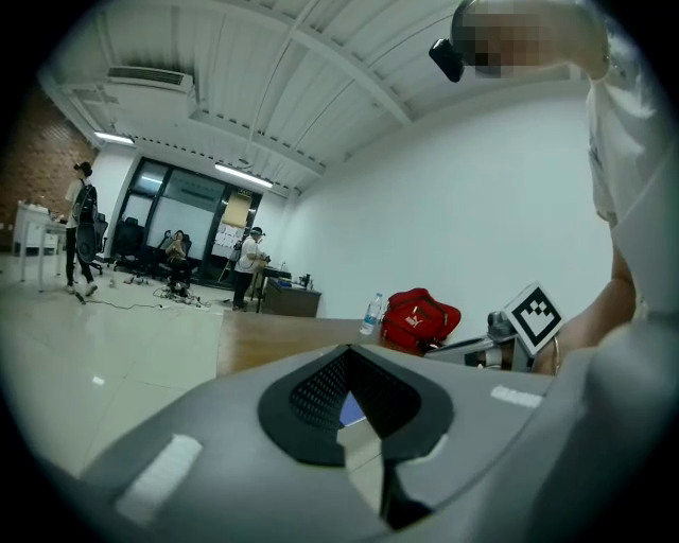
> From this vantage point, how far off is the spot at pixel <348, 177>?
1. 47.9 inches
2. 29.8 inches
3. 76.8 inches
3.
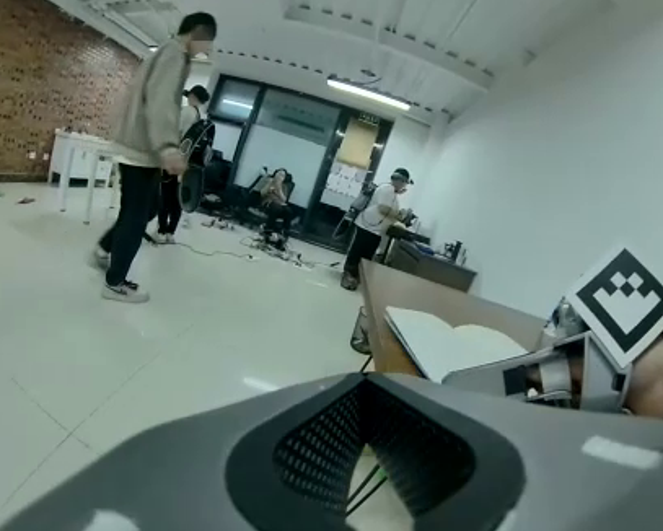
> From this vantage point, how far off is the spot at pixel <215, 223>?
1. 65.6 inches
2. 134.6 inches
2.
